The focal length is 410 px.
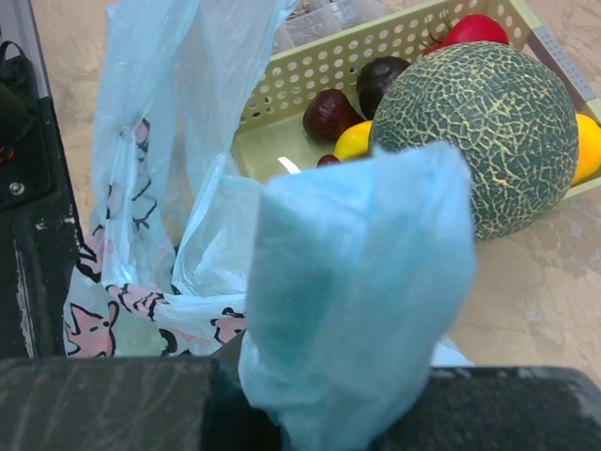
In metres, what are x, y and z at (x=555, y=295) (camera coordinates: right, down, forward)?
(0.219, 0.060, 0.346)

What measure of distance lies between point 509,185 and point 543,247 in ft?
0.654

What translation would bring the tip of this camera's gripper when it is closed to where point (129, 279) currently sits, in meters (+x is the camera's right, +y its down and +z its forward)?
(-0.092, 0.001, 0.074)

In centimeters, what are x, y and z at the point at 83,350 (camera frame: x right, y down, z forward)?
(-13.7, 7.9, 25.4)

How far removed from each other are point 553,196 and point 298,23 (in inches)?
14.20

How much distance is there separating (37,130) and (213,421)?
51.6 cm

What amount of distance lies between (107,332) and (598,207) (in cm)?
41.8

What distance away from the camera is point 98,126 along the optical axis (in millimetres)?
201

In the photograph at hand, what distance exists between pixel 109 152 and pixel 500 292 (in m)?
0.321

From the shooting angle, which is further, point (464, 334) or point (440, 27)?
point (440, 27)

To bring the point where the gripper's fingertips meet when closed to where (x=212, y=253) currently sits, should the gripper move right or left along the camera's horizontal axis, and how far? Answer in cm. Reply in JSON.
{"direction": "left", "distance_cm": 5.0}

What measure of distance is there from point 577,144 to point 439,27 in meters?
0.226

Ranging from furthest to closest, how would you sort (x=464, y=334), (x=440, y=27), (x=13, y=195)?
(x=13, y=195), (x=440, y=27), (x=464, y=334)

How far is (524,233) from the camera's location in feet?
1.205

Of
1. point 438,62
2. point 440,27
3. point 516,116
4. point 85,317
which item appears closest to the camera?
point 516,116

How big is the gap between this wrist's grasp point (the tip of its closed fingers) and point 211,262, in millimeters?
104

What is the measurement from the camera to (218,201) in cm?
24.3

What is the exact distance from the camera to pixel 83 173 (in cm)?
43.5

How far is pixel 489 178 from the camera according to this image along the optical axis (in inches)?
7.91

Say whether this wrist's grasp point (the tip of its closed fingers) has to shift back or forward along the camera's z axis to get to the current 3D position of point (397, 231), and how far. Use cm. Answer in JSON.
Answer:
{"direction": "back", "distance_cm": 10.5}

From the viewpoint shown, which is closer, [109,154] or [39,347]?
[109,154]

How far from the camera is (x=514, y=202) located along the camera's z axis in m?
0.207

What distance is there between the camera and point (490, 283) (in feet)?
1.164

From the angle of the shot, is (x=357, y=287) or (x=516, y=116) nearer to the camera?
(x=357, y=287)

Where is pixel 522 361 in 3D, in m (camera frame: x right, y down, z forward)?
(0.182, 0.111, 0.330)

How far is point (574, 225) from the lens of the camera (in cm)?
36.5

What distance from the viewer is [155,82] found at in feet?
0.639
